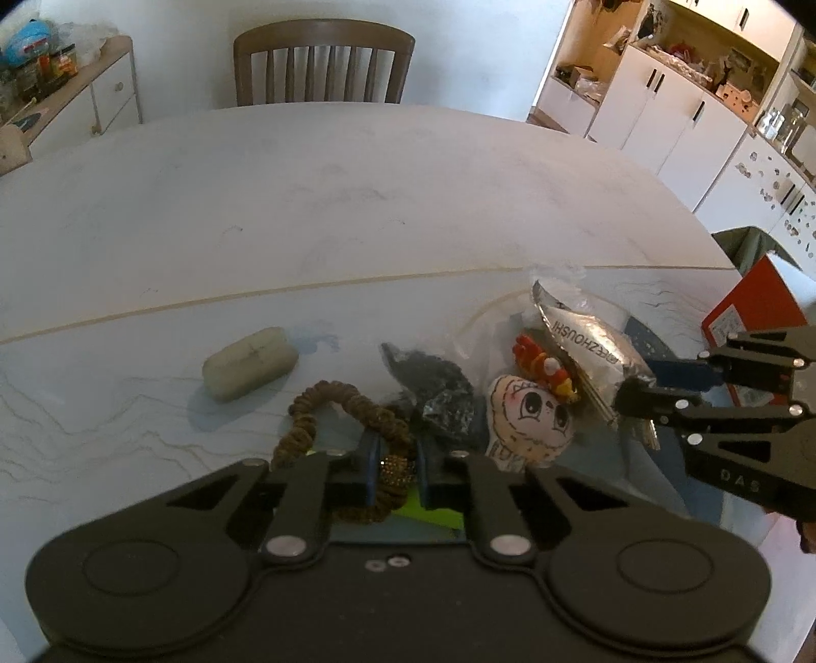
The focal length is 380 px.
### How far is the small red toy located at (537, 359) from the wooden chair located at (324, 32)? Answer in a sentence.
Going straight from the small red toy to the wooden chair covers 0.95m.

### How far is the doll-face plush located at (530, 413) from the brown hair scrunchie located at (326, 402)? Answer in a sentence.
Going straight from the doll-face plush to the brown hair scrunchie covers 0.10m.

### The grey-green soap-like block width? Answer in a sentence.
The physical width of the grey-green soap-like block comes out to 0.03m.

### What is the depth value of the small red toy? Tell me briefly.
The small red toy is at a depth of 0.19m.

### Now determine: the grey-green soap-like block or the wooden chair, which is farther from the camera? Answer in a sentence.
Between the wooden chair and the grey-green soap-like block, the one that lies farther from the camera is the wooden chair.

